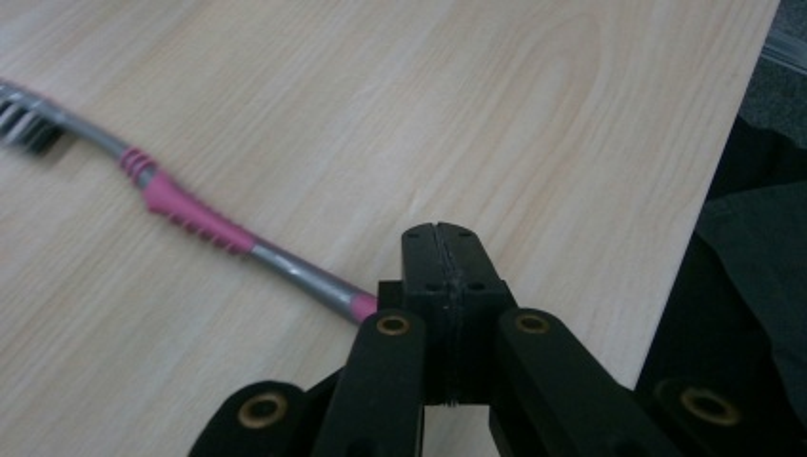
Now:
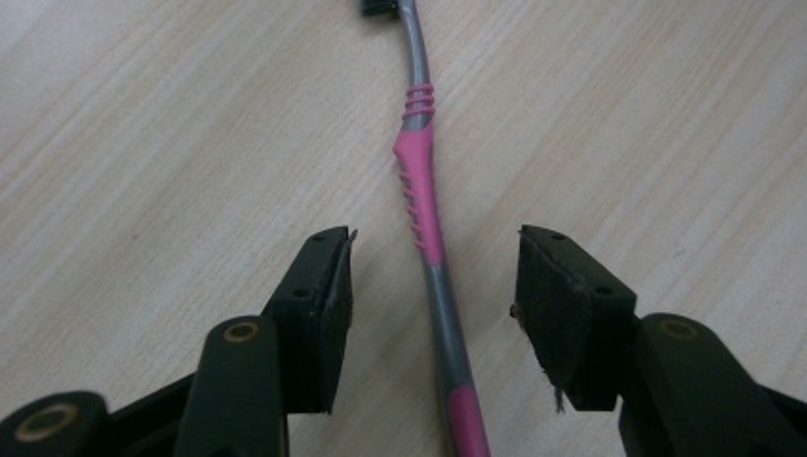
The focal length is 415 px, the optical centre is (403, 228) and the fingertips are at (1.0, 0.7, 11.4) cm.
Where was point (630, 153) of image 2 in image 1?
[416, 163]
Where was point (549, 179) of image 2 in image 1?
[339, 192]
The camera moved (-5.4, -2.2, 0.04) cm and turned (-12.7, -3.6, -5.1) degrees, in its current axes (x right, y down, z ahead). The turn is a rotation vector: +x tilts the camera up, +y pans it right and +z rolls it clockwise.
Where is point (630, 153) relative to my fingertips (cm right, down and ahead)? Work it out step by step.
Same point in image 1: (416, 163)
Lens distortion: small
With the camera's turn undone = (416, 163) rotated by (12.7, 3.6, 5.1) degrees = (454, 66)
Parallax in x = 454 − 630 = -176 px
Pixels from centre = 454 − 403 = 51 px
Depth = (focal length × move right − pixels from centre × move ahead) / parallax = (415 × (-5.4) − 51 × 0.04) / (-176) = (-2241 − 2.04) / (-176) = -2243.04 / (-176) = 12.7 cm
Right of the camera = (x − centre x) × depth / focal length = (630 − 403) × 12.7 / 415 = 6.9 cm
Down from the camera = (y − centre y) × depth / focal length = (153 − 228) × 12.7 / 415 = -2.3 cm
Offset = (right, down, depth) − fingertips = (6.9, -2.3, 12.7) − (1.0, 0.7, 11.4) = (5.9, -3.0, 1.3) cm
If I closed now, would that point be between the fingertips? no
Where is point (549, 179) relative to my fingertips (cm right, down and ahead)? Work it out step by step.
Same point in image 1: (339, 192)
Lens distortion: small
With the camera's turn undone = (339, 192) rotated by (12.7, 3.6, 5.1) degrees = (371, 92)
Parallax in x = 371 − 549 = -178 px
Pixels from centre = 371 − 403 = -32 px
Depth = (focal length × move right − pixels from centre × move ahead) / parallax = (415 × (-5.4) − (-32) × 0.04) / (-178) = (-2241 − (-1.28)) / (-178) = -2239.72 / (-178) = 12.6 cm
Right of the camera = (x − centre x) × depth / focal length = (549 − 403) × 12.6 / 415 = 4.4 cm
Down from the camera = (y − centre y) × depth / focal length = (179 − 228) × 12.6 / 415 = -1.5 cm
Offset = (right, down, depth) − fingertips = (4.4, -1.5, 12.6) − (1.0, 0.7, 11.4) = (3.4, -2.2, 1.2) cm
If I closed now, would that point be between the fingertips? no
